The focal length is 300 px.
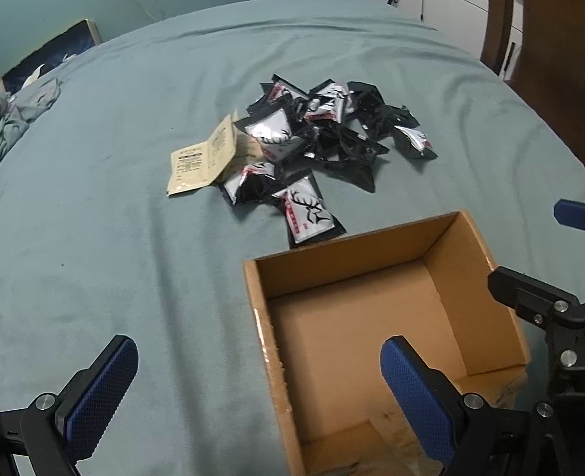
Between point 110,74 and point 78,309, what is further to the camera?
point 110,74

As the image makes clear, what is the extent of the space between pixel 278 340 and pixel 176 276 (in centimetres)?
10.5

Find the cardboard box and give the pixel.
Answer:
(379, 337)

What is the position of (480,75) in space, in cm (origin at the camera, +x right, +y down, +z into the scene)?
(41.3, -34.8, 47.1)

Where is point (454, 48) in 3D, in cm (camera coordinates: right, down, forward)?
(40.9, -46.2, 53.5)

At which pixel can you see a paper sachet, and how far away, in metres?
(203, 159), 0.312 metres

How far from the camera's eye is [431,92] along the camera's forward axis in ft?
1.332

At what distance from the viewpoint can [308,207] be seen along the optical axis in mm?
264

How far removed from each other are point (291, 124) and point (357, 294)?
16.9 cm

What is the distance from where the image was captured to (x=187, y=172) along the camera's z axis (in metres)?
0.303

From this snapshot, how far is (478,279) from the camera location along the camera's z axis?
0.194 m

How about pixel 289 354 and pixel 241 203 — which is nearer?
pixel 289 354

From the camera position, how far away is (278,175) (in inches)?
11.20

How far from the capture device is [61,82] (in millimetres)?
514

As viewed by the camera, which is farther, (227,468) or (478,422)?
(227,468)

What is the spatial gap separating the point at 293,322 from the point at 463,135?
34.7cm

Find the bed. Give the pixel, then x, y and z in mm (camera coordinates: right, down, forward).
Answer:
(120, 235), at (-173, -4, 264)

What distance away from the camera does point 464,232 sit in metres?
0.202

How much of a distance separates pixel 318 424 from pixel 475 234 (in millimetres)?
183

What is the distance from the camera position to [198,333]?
0.219 meters
